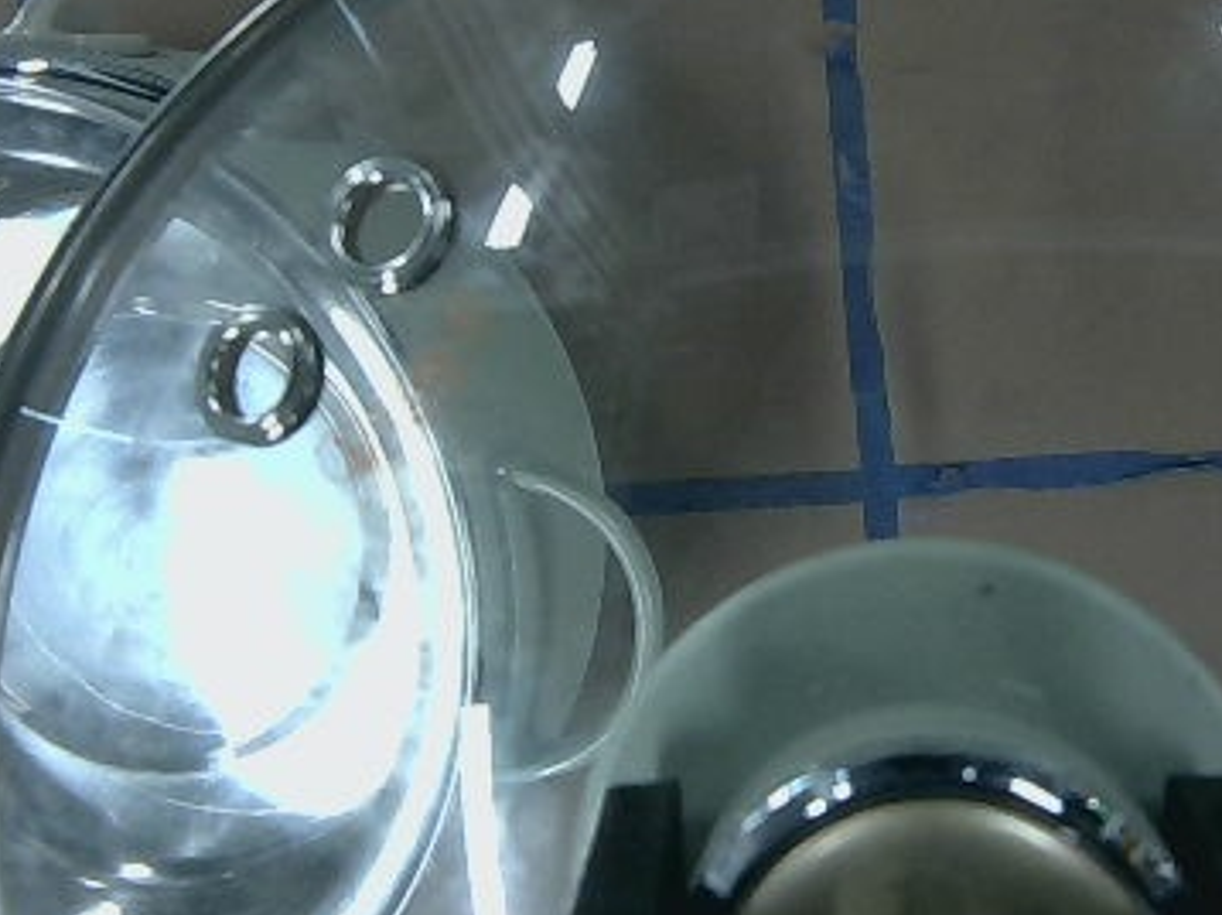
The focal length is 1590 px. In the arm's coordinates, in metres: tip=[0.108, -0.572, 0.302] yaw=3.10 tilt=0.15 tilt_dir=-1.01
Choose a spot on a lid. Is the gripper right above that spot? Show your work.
Lid: pixel (1080, 169)
Where the gripper would land: (919, 868)
Error right in the image ≈ 0.042 m
Error up in the image ≈ 0.095 m
Image right, in the arm's axes = (cos(yaw), sin(yaw)) = (cos(3.10), sin(3.10)) = (-0.999, 0.042)
Image up, in the arm's axes = (-sin(yaw), cos(yaw)) = (-0.042, -0.999)
Move = error right × image right + error up × image up = 0.042 × (-0.999, 0.042) + 0.095 × (-0.042, -0.999) = (-0.046, -0.093) m
New position = tip + move = (0.108, -0.572) + (-0.046, -0.093) = (0.062, -0.665) m
Distance to move = √((-0.046)² + (-0.093)²) = 0.104 m
Lined up (within 0.02 m)? 0.104 ≥ 0.02, so no
